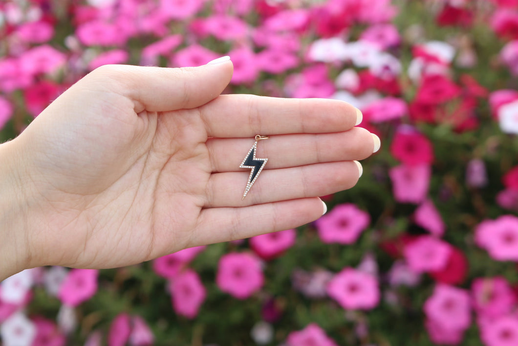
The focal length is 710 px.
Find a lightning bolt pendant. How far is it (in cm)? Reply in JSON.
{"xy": [253, 164], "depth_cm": 33.7}
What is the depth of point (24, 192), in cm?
31.6
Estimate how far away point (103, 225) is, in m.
0.323
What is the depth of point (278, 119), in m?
0.332
